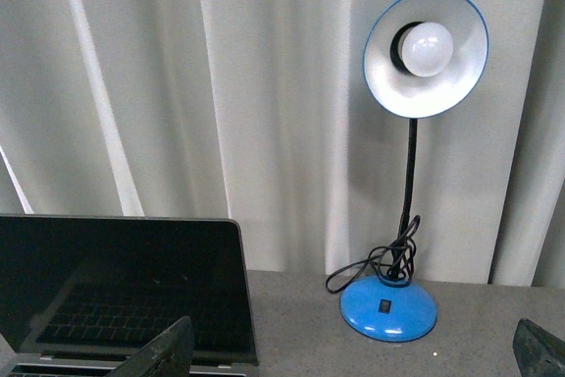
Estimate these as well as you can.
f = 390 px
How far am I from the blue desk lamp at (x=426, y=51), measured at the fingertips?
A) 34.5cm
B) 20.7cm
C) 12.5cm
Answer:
A) 34.5cm
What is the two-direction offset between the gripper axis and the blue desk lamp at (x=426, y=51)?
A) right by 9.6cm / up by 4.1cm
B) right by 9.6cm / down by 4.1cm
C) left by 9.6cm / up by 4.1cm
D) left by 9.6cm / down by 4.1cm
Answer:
A) right by 9.6cm / up by 4.1cm
